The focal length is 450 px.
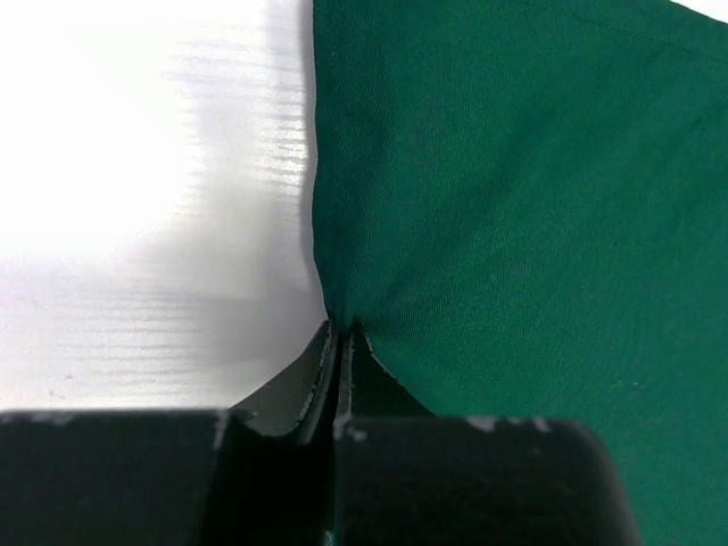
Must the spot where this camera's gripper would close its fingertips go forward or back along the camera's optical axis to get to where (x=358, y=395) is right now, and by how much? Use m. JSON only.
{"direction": "back", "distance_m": 0.066}

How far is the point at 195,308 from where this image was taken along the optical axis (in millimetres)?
136

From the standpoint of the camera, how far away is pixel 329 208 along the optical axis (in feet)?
0.453

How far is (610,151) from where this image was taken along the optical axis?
0.162 m

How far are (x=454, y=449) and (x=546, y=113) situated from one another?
0.483 ft

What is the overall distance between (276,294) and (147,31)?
0.258 ft

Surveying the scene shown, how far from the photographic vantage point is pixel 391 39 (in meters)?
0.128

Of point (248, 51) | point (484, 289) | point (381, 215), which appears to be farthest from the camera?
point (484, 289)

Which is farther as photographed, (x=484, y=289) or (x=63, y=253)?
(x=484, y=289)

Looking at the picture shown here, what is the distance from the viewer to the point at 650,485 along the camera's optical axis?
0.226 m

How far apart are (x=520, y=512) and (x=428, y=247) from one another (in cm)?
12.6

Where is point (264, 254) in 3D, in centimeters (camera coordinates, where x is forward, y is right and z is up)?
(13.6, -3.0, 0.7)

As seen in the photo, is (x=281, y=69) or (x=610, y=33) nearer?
(x=281, y=69)

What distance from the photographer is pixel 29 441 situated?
1.25 inches

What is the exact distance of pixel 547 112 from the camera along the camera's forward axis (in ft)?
0.491

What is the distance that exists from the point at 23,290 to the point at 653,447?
10.55 inches

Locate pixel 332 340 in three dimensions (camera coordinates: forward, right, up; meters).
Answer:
(0.119, -0.008, -0.017)

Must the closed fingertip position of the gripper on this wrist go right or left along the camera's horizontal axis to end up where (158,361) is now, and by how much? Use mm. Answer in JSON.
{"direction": "left", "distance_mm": 58}

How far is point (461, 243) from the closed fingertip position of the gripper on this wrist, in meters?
0.049

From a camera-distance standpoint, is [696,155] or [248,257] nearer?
[248,257]

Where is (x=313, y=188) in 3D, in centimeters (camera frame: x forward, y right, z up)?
(13.5, -1.5, 2.7)

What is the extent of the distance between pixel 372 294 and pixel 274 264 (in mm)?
34

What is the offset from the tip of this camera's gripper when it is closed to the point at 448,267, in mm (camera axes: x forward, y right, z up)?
(6, 35, 21)

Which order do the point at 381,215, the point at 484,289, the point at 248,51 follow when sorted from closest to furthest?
the point at 248,51 → the point at 381,215 → the point at 484,289

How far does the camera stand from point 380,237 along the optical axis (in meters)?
0.145

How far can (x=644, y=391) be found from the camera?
204 mm
